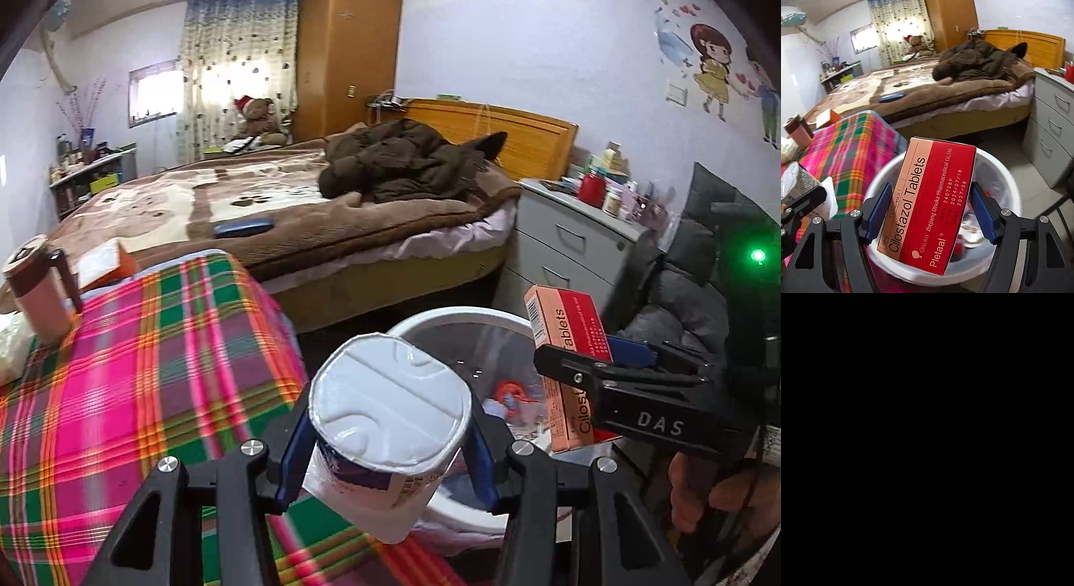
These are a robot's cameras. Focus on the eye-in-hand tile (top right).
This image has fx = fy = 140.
the red tablet box located at <927, 201> z distance from camera: 0.10 m.
estimated depth of the point at <965, 163>: 0.11 m.
the point at <907, 236> distance to camera: 0.09 m.
